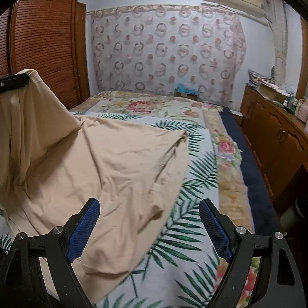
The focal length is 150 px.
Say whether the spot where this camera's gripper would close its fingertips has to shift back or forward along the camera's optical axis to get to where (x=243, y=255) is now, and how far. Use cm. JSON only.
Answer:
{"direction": "back", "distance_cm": 7.7}

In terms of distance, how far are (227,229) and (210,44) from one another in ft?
7.318

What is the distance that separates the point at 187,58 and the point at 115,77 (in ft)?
3.594

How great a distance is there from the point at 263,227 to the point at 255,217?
7.2cm

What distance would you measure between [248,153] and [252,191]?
339 mm

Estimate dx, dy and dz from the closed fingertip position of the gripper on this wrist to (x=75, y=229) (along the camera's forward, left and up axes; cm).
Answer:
(-5.9, 3.9, 0.4)

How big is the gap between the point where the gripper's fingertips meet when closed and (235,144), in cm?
102.2

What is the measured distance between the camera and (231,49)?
148.7cm

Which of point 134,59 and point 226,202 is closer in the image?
point 226,202

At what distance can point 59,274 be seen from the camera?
3.7cm

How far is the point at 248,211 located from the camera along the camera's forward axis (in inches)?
22.72

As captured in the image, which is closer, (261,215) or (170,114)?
(261,215)

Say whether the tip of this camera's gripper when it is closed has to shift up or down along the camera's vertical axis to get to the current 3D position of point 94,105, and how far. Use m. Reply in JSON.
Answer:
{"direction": "up", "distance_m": 0.527}

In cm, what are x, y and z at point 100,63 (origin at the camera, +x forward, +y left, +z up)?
(193.3, 80.1, 142.1)

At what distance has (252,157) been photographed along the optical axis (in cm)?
88.4

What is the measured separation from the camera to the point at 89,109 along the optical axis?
124.2 centimetres

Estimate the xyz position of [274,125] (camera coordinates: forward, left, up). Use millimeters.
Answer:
(1143, -1194, 299)

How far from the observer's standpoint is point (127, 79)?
205.7cm

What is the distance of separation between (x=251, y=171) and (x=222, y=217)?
89.0 centimetres

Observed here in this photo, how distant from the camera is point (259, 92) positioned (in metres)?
1.404

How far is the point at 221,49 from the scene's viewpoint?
5.047ft

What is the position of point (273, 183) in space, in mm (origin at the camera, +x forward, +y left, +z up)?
(1079, -1133, -252)

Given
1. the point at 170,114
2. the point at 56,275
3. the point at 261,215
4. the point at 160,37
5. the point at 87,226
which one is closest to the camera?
the point at 56,275

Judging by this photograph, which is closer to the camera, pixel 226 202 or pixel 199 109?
pixel 226 202

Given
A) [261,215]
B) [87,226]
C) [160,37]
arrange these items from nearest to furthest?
[87,226] → [261,215] → [160,37]

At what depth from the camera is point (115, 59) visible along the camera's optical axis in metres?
1.880

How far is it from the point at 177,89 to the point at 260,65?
53.49 inches
